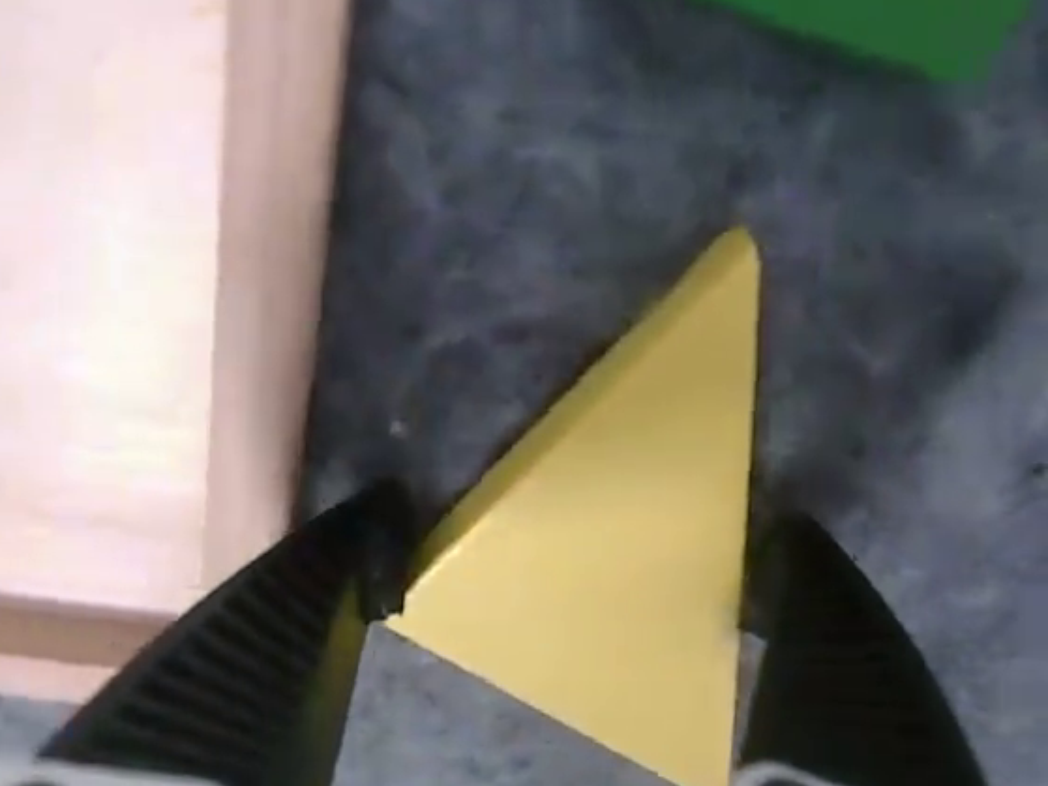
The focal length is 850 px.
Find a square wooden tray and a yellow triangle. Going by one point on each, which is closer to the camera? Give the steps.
Square wooden tray: pixel (92, 117), depth ≈ 8.7 cm
Yellow triangle: pixel (580, 582), depth ≈ 11.0 cm
Compare the depths: 8.7 < 11.0
Closer to the camera: square wooden tray
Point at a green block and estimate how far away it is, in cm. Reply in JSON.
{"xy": [928, 0], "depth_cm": 7.3}
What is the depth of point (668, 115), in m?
0.088
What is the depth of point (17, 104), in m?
0.086
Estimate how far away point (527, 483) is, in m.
0.103
